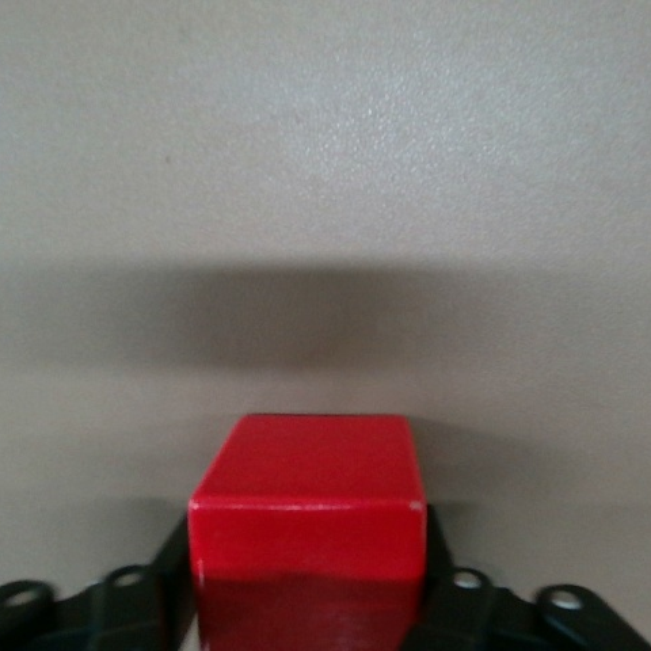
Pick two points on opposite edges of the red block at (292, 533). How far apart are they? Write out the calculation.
Real span ≈ 5.0 cm
Edge pixels: (190, 533), (425, 533)
Span in pixels = 425 - 190 = 235 px
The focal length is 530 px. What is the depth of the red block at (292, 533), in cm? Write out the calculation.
Distance from the camera = focal length * real span / span in pixels = 530 * 5.0 / 235 = 11.3 cm
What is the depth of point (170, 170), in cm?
13.7
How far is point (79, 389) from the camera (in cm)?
15.1
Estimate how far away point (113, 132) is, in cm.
13.6
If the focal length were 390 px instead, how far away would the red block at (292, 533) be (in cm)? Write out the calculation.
Distance from the camera = focal length * real span / span in pixels = 390 * 5.0 / 235 = 8.3 cm
